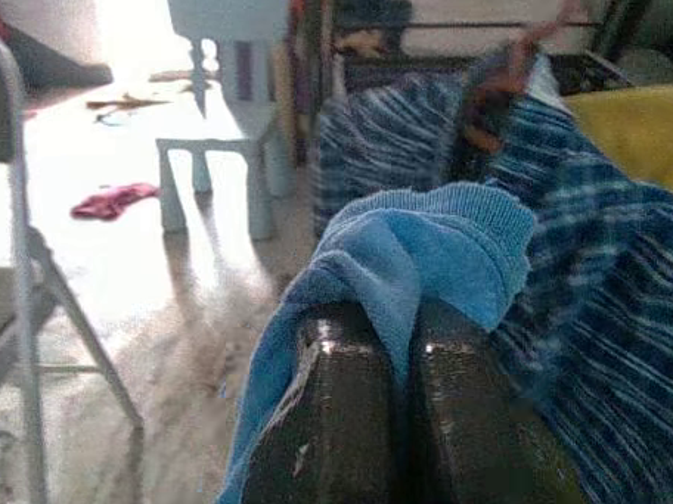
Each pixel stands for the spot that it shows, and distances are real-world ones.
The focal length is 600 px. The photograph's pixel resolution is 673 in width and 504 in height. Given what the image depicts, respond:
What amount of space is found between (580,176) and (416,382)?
0.759 ft

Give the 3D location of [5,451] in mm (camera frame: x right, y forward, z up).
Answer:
(-554, 1000, -335)

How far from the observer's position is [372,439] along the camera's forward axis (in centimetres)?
5.9

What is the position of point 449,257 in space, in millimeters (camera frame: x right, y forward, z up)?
(18, 98, -1)

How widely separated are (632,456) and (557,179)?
0.436ft

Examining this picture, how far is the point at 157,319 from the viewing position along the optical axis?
129.1cm

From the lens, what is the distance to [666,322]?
255 mm

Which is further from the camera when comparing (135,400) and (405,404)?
(135,400)

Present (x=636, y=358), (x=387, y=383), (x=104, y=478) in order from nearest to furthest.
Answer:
1. (x=387, y=383)
2. (x=636, y=358)
3. (x=104, y=478)

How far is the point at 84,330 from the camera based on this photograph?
84.5cm

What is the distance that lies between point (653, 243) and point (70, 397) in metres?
1.092

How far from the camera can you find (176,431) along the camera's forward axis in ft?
3.426

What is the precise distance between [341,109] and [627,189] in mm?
165

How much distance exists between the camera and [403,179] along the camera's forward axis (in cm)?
33.0

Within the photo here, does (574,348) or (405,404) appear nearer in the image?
(405,404)

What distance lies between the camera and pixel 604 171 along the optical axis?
26.9 centimetres

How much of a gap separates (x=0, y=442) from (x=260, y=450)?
114.4 cm

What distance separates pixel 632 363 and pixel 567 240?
2.47 inches

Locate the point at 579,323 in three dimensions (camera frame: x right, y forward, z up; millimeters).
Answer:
(115, 282, -34)

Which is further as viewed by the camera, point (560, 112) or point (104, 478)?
point (104, 478)

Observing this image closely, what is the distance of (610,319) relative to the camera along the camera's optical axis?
27.4 centimetres

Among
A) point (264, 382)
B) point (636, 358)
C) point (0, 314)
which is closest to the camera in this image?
point (264, 382)

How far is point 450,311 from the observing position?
8.8 cm
